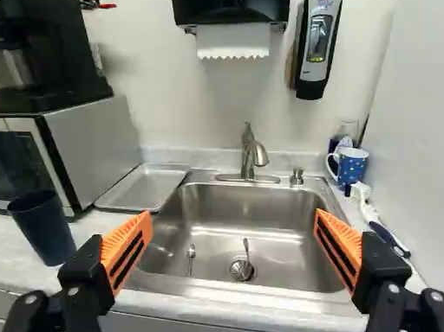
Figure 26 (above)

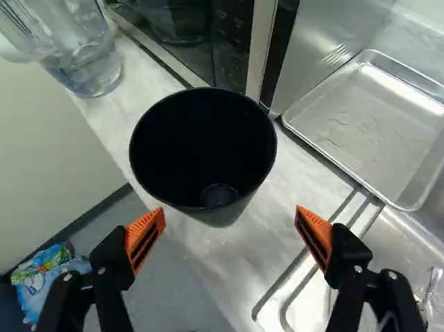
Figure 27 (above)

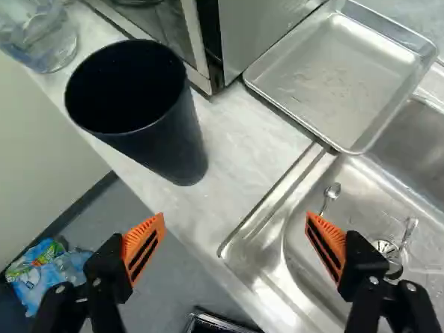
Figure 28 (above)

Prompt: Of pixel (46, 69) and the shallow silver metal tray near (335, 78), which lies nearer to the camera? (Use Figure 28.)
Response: The shallow silver metal tray near (335, 78)

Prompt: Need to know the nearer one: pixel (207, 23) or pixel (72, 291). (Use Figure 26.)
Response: Pixel (72, 291)

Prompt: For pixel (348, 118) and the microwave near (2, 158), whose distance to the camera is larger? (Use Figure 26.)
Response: Pixel (348, 118)

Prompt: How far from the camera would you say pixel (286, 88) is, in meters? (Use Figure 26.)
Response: 0.726 meters

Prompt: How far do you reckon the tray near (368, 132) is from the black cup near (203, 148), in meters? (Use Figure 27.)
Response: 0.303 meters

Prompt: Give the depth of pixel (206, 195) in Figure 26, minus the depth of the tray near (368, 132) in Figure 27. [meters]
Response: 0.489 meters

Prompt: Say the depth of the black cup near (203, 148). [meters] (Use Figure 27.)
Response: 0.170 meters

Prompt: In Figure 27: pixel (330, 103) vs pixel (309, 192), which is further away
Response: Pixel (330, 103)

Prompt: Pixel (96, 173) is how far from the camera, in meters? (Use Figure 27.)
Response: 0.843 meters

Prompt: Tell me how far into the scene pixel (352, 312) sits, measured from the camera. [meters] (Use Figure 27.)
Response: 0.081 meters

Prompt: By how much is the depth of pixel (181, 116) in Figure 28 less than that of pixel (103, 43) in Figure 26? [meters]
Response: 0.621 meters

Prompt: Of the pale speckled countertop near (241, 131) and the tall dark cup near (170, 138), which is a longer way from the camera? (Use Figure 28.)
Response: The pale speckled countertop

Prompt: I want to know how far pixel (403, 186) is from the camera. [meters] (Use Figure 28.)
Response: 0.406 meters

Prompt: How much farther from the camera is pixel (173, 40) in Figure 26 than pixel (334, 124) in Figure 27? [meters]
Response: 0.425 meters

